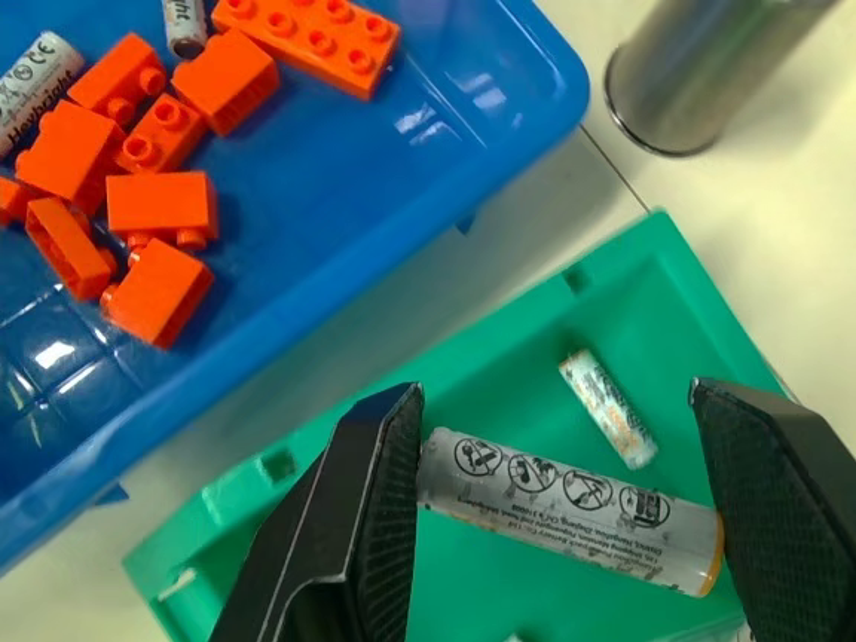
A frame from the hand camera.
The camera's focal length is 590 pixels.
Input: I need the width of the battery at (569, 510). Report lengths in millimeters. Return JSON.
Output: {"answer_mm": 14}
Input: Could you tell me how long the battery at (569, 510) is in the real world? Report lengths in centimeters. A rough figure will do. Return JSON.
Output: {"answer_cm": 5}
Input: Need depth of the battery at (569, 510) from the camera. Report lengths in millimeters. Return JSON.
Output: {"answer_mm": 96}
